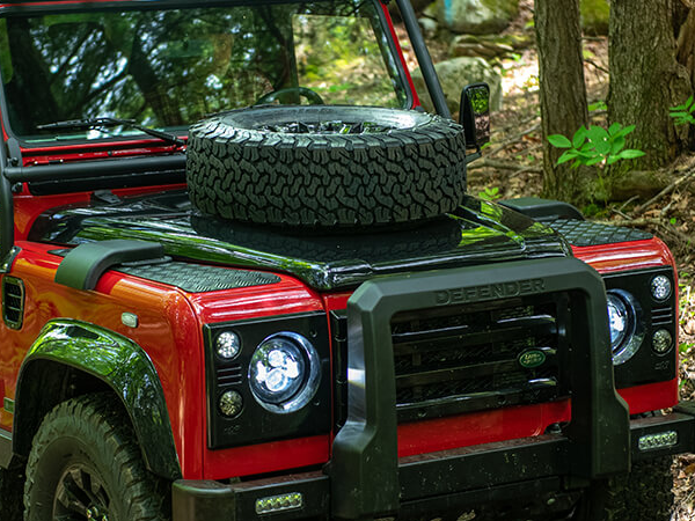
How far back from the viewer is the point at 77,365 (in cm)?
401

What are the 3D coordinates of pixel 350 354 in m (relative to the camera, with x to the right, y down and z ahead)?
(0.01, 0.27, 3.81)

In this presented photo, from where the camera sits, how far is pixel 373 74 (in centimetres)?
535

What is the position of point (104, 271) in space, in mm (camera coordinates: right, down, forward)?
(-744, 33, 4078)

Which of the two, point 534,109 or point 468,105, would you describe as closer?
point 468,105

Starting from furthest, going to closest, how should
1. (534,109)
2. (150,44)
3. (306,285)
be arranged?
(534,109) → (150,44) → (306,285)

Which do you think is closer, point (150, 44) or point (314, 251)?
point (314, 251)

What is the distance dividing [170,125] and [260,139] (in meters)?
0.90

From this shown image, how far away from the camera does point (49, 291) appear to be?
4320 mm

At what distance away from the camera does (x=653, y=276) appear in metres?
4.48

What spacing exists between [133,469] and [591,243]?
66.7 inches

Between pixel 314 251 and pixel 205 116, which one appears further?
pixel 205 116

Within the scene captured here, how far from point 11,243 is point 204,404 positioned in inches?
47.6

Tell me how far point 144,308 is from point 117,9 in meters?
1.51

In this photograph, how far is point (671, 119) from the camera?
7845 mm

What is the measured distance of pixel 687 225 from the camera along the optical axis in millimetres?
7292

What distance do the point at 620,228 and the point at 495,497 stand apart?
44.2 inches

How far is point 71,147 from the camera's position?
4732 millimetres

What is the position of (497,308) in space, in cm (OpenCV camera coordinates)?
(45, 15, 412)

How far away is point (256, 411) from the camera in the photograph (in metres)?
3.79

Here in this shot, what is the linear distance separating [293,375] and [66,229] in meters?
1.14

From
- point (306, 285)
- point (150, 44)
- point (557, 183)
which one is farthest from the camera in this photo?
point (557, 183)

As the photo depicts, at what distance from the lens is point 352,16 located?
17.5 ft
